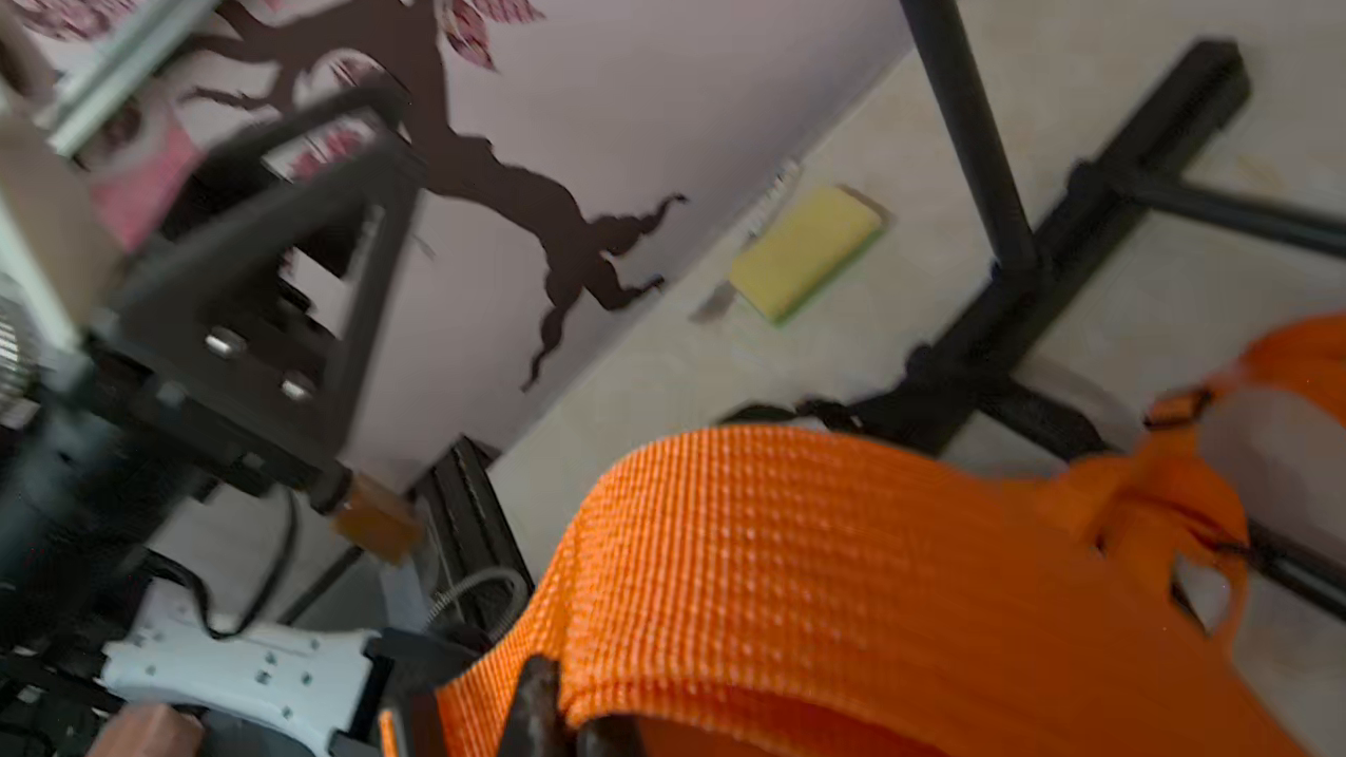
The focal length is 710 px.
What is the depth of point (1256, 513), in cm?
32.9
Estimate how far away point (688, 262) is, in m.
0.765
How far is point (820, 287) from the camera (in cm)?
56.0
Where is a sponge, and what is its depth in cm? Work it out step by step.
Pixel: (832, 224)
Opposite edges: (748, 300), (861, 198)
Apparent span = √((861 − 748)² + (300 − 198)²) = 152 px
Physical span ≈ 11.8 cm
Depth = focal length × physical span / apparent span = 710 × 11.8 / 152 = 55.1 cm
